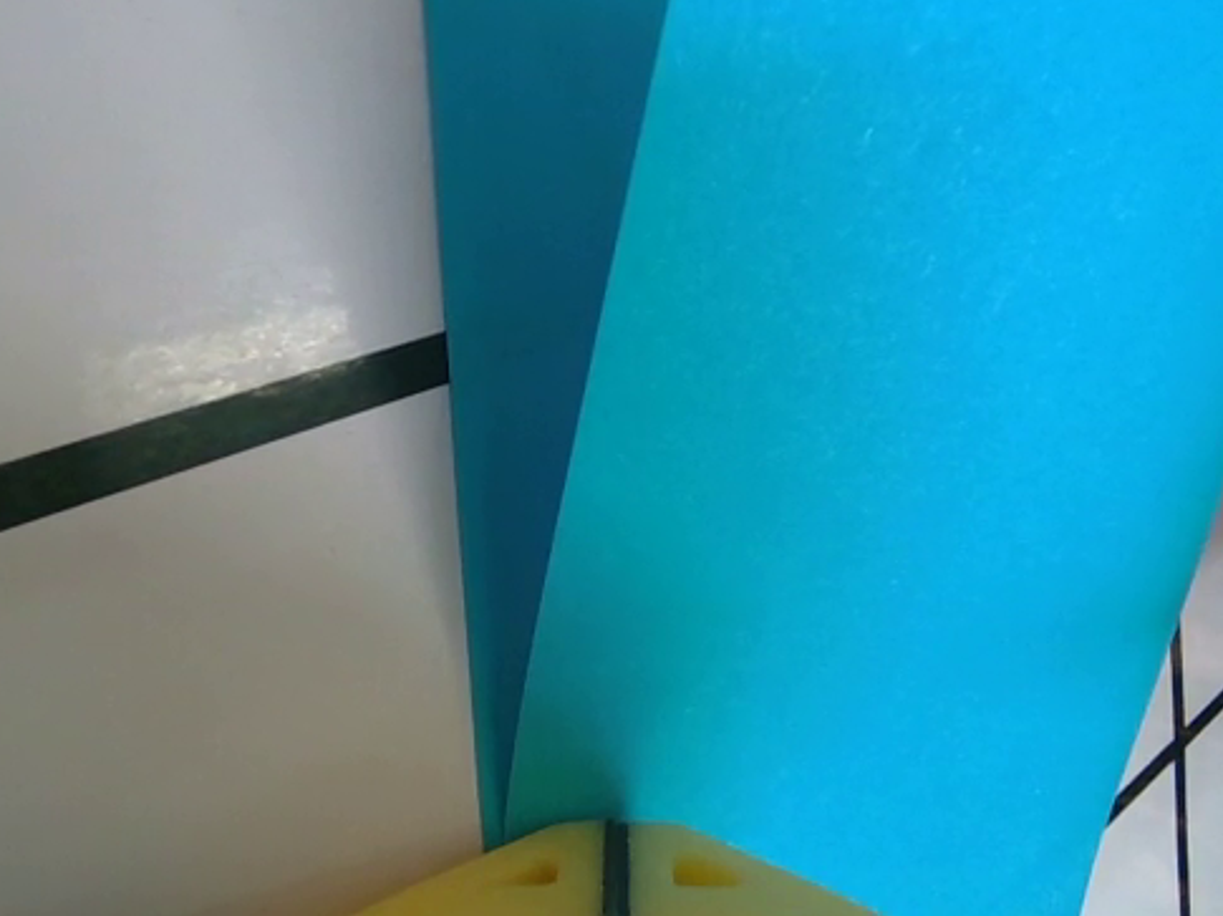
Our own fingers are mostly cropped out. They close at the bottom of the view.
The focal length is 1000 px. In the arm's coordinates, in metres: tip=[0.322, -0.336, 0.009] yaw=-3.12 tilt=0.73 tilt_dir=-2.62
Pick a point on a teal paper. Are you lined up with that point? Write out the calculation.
Teal paper: pixel (545, 3)
Spot straight below the gripper: (600, 861)
Offset right in the image ~ -0.007 m
Offset up in the image ~ 0.075 m
Image right, in the arm's axes = (cos(yaw), sin(yaw)) = (cos(-3.12), sin(-3.12)) = (-1.000, -0.022)
Image up, in the arm's axes = (-sin(yaw), cos(yaw)) = (0.022, -1.000)
Move = offset right * image right + offset up * image up = -0.007 * (-1.000, -0.022) + 0.075 * (0.022, -1.000) = (0.009, -0.075) m
New position = tip + move = (0.322, -0.336) + (0.009, -0.075) = (0.331, -0.411) m
Length of the move = sqrt(0.009**2 + (-0.075)**2) = 0.076 m
Lined up (within 0.02 m)? 0.076 >= 0.02, so no
